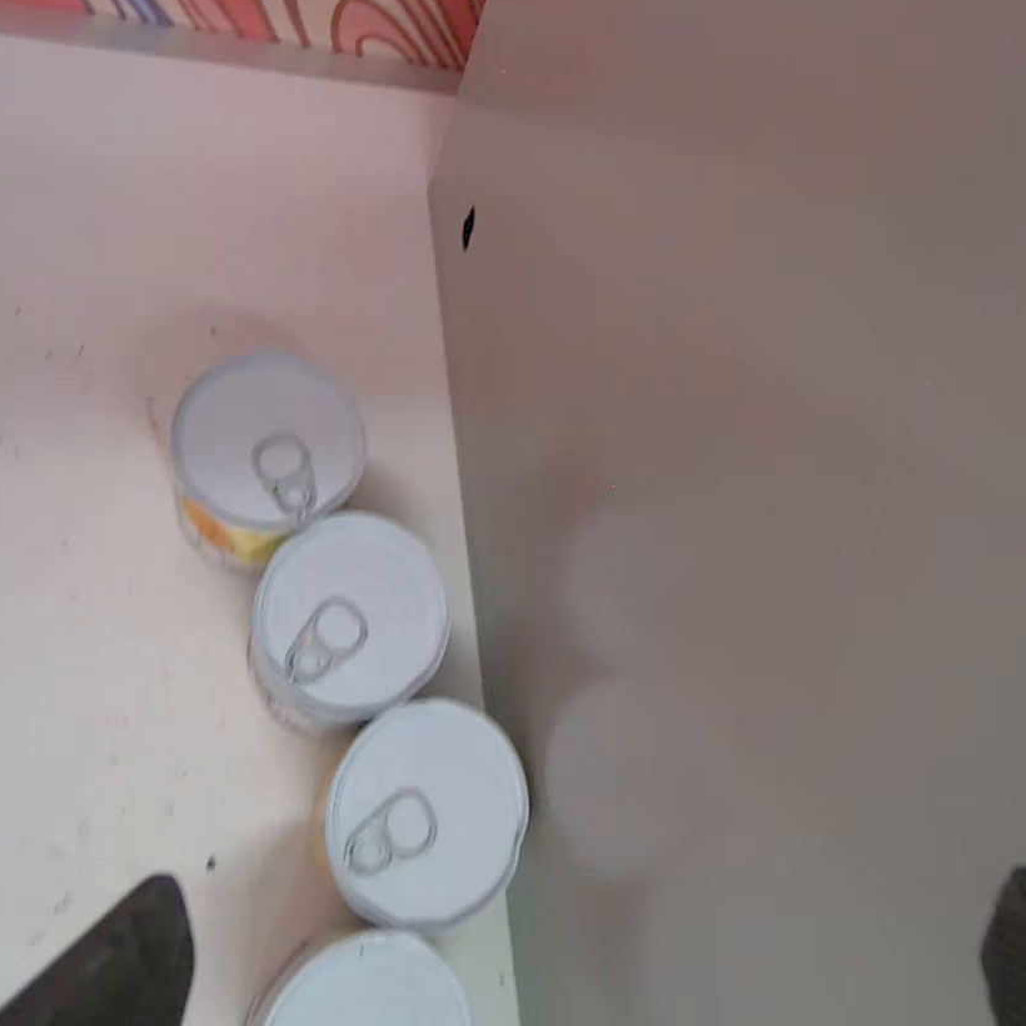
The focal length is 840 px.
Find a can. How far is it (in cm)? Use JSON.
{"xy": [270, 431], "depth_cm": 34.3}
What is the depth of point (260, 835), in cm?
34.0
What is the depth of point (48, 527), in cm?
35.4
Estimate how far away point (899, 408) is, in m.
0.153
